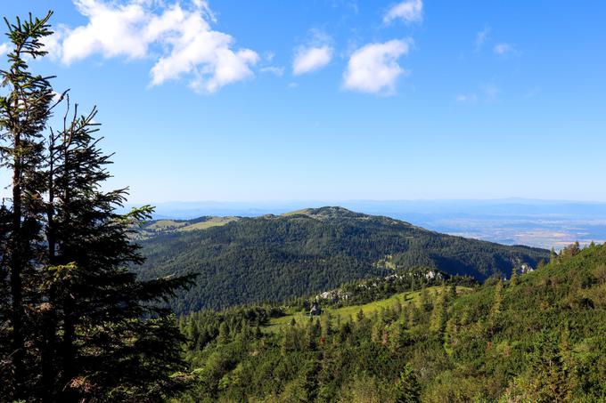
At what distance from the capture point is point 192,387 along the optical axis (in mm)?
12344

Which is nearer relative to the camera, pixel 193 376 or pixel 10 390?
pixel 10 390

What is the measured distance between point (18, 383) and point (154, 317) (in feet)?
12.9

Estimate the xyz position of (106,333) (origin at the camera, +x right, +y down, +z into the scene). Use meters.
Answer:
(-6.60, 4.43, 11.73)

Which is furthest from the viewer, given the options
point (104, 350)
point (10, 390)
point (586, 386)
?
point (586, 386)

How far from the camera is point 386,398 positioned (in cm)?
7625

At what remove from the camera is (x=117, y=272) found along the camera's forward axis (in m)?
12.1

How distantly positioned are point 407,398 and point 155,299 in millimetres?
56602

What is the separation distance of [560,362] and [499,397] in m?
21.5

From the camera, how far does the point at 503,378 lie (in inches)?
2840

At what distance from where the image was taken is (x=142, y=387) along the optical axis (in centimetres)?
1144

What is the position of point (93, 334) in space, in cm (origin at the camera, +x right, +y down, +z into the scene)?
(-717, 457, 1194)

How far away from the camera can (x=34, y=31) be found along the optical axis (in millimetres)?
10547

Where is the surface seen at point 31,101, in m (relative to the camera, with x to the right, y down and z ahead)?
(-8.56, -3.15, 11.02)

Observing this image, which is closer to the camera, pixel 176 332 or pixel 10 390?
pixel 10 390

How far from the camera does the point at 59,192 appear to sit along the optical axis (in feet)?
37.8

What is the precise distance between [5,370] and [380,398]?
79798mm

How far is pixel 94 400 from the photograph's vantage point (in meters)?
10.6

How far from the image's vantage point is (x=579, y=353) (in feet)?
210

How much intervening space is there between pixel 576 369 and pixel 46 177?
7084 centimetres

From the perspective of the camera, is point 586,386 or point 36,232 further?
point 586,386

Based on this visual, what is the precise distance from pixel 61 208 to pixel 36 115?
3.07m

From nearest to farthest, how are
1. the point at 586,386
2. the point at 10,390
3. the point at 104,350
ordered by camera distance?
the point at 10,390
the point at 104,350
the point at 586,386
